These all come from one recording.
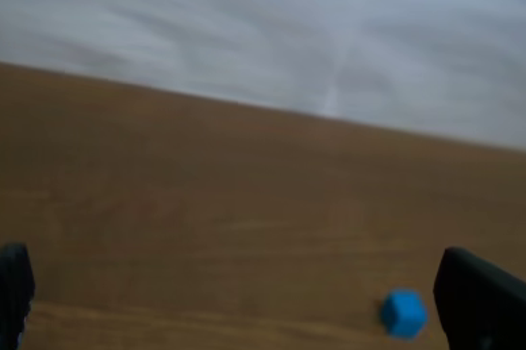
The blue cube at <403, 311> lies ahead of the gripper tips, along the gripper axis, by 199 millimetres.
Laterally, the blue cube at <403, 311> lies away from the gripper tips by 140 millimetres to the right.
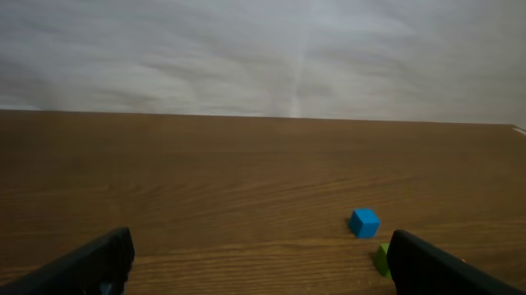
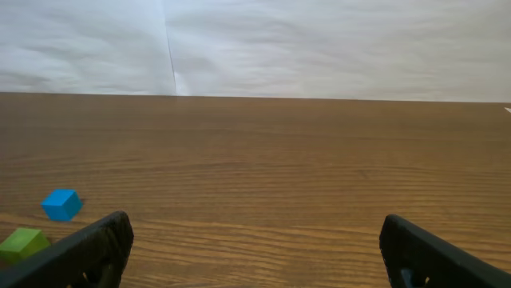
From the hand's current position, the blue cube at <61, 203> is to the left.
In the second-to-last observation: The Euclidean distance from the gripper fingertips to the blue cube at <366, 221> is 288 millimetres.
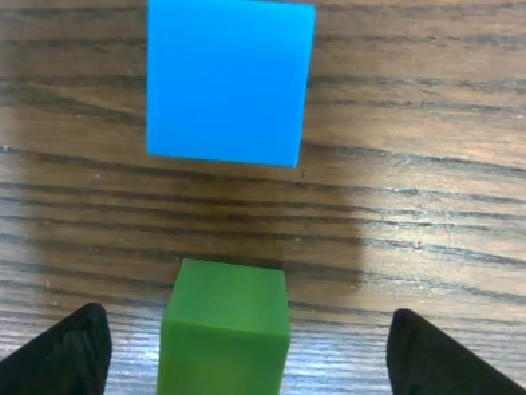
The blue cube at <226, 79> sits 73 millimetres from the camera.
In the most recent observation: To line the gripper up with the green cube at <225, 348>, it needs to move 4 millimetres to the left.
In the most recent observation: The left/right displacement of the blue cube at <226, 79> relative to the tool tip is 3 millimetres to the left.
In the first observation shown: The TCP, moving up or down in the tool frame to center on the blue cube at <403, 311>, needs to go 250 millimetres down.
